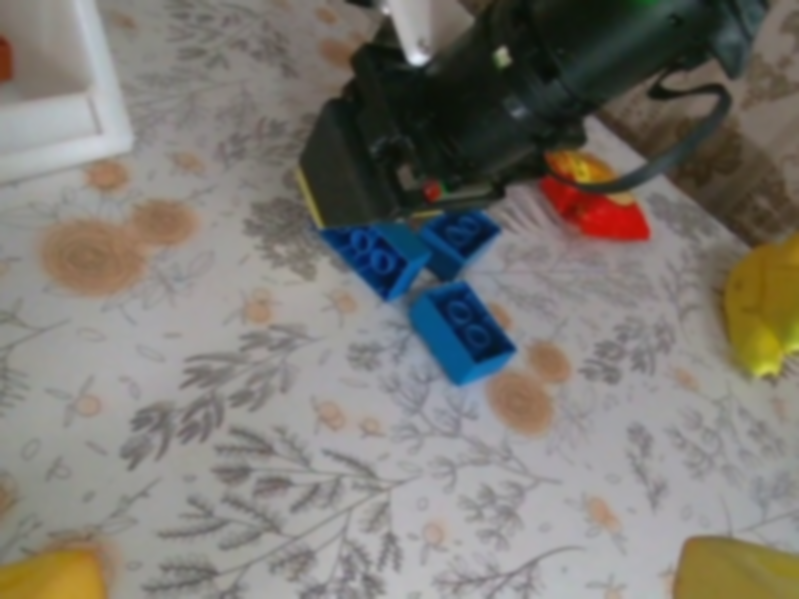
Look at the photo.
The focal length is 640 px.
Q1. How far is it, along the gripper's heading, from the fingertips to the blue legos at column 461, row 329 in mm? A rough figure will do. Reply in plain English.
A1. It's 229 millimetres.

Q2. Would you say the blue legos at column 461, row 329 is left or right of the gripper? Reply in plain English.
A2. Right for the blue legos at column 461, row 329.

